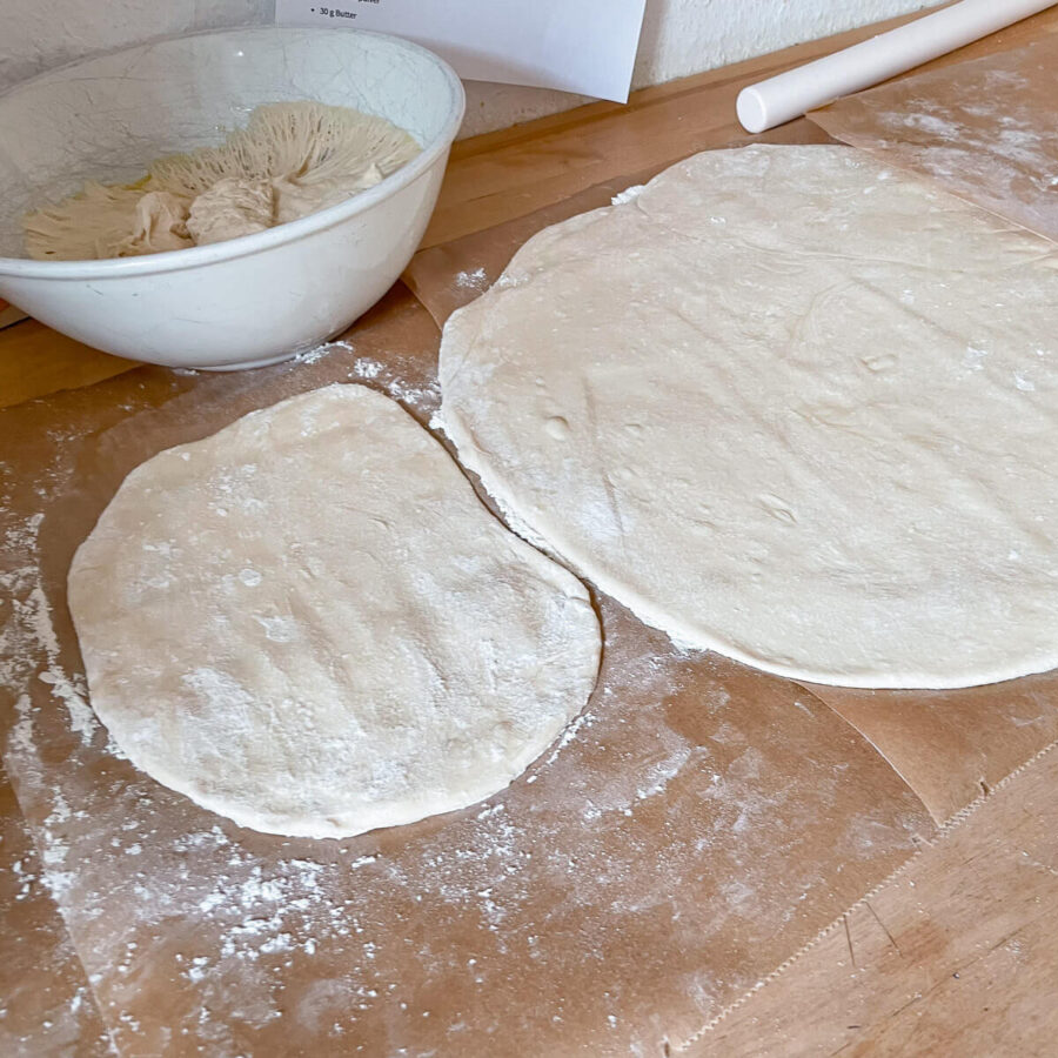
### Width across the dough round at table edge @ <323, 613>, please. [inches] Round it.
8

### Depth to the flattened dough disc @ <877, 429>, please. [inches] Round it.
25

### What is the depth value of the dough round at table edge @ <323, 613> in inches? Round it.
22

